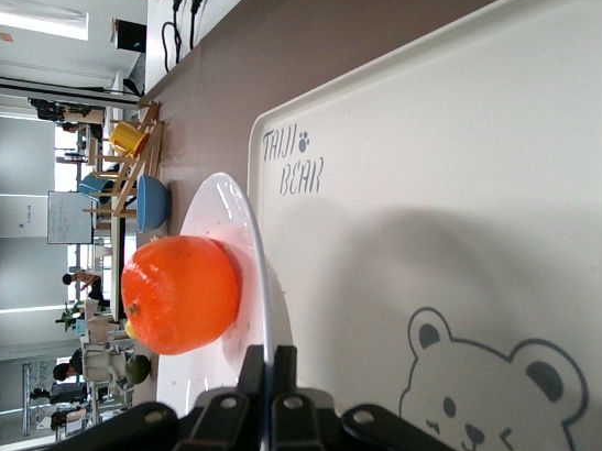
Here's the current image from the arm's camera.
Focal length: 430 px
The span of the orange at (181, 293) from edge to edge is 7 cm.
